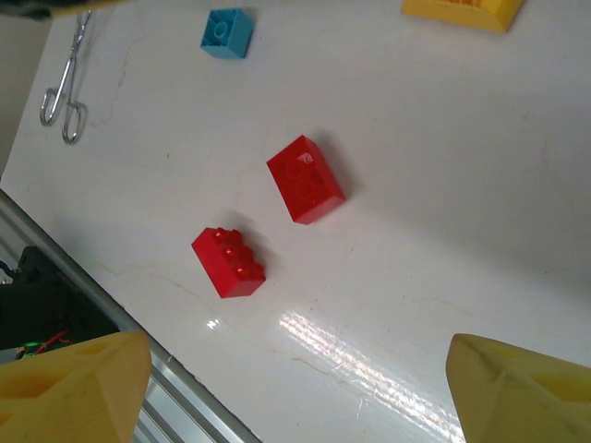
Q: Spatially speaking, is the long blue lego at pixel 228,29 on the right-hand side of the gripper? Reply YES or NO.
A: NO
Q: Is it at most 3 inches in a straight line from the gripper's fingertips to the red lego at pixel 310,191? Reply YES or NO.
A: NO
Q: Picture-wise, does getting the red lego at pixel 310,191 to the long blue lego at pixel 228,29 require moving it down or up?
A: up
